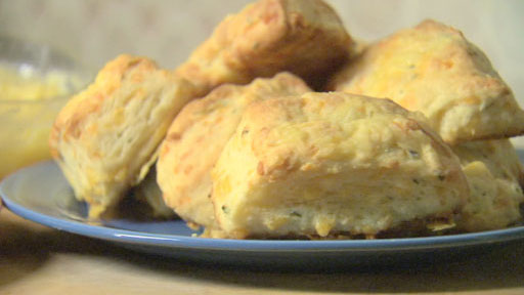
The distance from the camera to the golden-brown biscuit located at x=333, y=170 is 11 inches.
Point x=501, y=208 has a depth from the camera of 13 inches.
The depth of point x=216, y=146 is 13 inches.
